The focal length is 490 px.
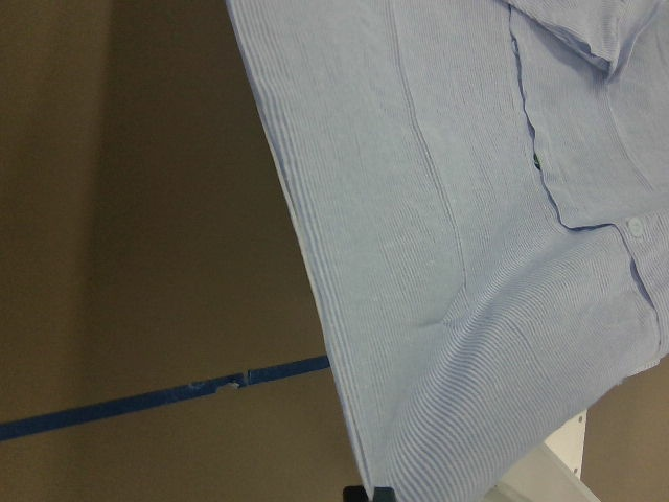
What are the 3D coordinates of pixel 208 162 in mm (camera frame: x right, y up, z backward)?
(-75, 54, -288)

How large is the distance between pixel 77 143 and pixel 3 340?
0.354ft

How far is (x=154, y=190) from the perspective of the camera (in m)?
0.28

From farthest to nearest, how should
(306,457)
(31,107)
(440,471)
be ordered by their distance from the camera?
(306,457)
(31,107)
(440,471)

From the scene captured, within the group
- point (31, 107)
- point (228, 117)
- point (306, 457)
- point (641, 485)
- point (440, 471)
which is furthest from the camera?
point (641, 485)

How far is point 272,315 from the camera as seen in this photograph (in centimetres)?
32.2

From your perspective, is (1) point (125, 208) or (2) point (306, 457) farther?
(2) point (306, 457)

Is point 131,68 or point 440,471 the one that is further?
point 131,68

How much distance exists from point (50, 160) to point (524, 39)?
1.138ft

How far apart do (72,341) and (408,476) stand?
0.621 ft

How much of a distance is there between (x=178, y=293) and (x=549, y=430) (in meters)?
0.23

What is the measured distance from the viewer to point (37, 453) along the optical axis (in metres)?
0.26

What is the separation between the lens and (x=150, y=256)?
0.913 feet

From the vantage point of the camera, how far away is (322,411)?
353mm

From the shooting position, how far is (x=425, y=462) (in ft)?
0.69

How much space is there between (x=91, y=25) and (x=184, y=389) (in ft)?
0.69

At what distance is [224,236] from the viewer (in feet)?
0.98

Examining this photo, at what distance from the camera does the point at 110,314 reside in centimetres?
27.2

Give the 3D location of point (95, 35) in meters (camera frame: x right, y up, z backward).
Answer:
(-0.123, 0.113, -0.249)

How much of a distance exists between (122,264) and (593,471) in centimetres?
49.7

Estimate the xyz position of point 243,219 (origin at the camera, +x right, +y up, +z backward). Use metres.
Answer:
(-0.057, 0.022, -0.303)

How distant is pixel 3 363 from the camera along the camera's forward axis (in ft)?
0.82

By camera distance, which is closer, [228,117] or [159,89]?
[159,89]
